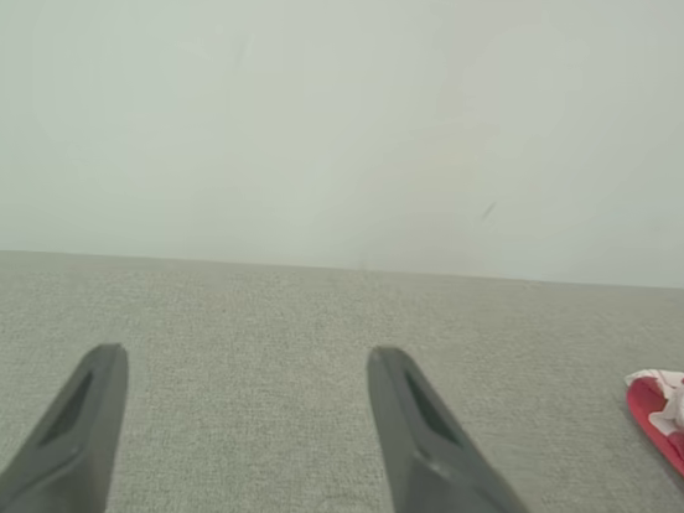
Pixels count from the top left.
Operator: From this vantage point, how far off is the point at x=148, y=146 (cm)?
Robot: ~59.2 centimetres
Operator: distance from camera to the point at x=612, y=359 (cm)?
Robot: ~37.9 centimetres
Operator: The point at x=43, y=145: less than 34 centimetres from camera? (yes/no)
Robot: no
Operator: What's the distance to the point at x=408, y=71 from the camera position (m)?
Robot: ~0.608 metres
